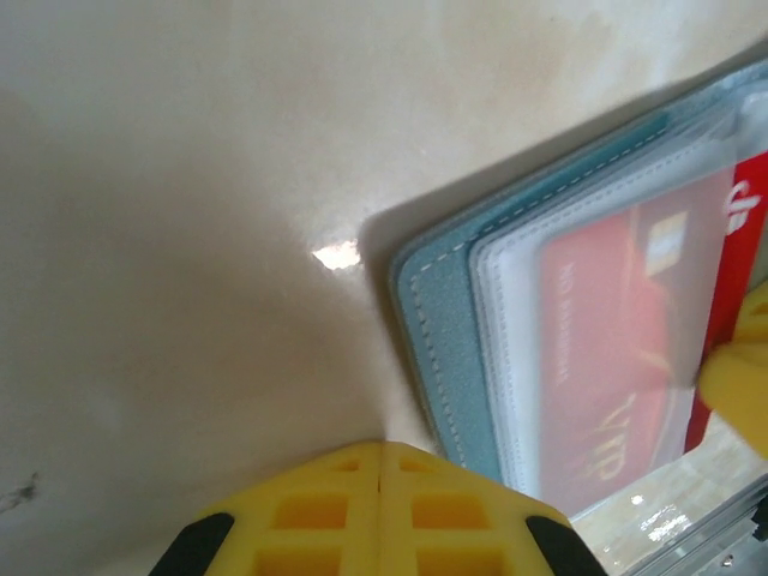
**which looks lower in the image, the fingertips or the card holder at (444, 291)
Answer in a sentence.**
The fingertips are lower in the image.

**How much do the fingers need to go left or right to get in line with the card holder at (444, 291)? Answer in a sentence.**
Measured sideways from the fingers, the position of the card holder at (444, 291) is 10 millimetres to the right.

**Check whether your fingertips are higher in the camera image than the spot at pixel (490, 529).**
Yes.

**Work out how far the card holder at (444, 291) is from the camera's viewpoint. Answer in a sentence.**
The distance from the camera to the card holder at (444, 291) is 72 millimetres.

